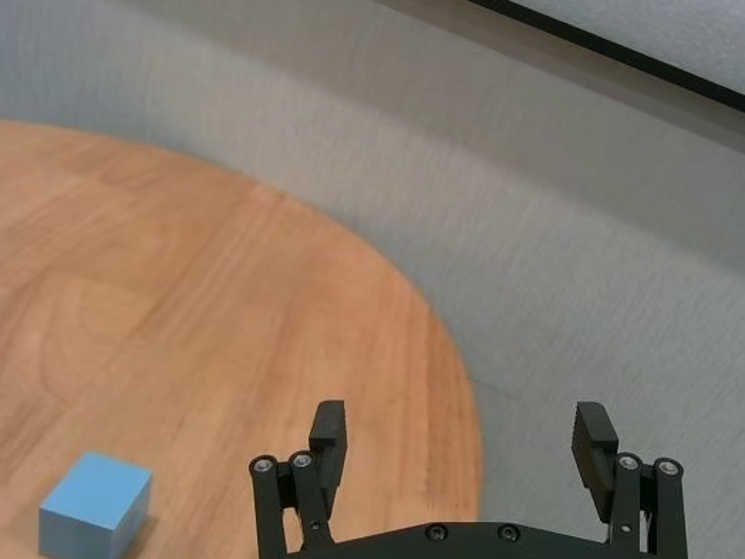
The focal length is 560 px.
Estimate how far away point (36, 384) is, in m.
0.287
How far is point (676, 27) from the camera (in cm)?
42.2
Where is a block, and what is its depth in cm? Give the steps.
Pixel: (93, 514)
Edges: (47, 496), (140, 527)
Size in the image = sqrt((140 - 47)**2 + (527 - 496)**2) = 98 px
Physical size ~ 4.0 cm
Distance = focal length * physical size / size in the image = 560 * 4.0 / 98 = 22.9 cm
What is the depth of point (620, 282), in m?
0.524
